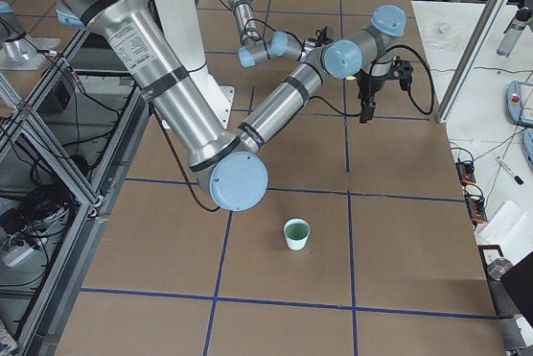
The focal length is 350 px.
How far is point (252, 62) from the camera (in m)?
1.342
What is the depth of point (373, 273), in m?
1.066
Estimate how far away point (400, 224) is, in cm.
117.0
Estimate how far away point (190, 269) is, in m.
1.070
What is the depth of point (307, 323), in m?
0.984
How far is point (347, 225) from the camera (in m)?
1.163
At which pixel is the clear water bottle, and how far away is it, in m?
(523, 14), 1.751 m
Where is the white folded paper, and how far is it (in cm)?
(505, 226), 126.4 cm
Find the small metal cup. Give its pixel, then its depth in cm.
(498, 268), 109.0 cm
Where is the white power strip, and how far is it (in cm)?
(10, 258), 186.6 cm
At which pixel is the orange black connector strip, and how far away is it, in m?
(466, 171), 1.377 m
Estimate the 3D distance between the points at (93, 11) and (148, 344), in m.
0.796
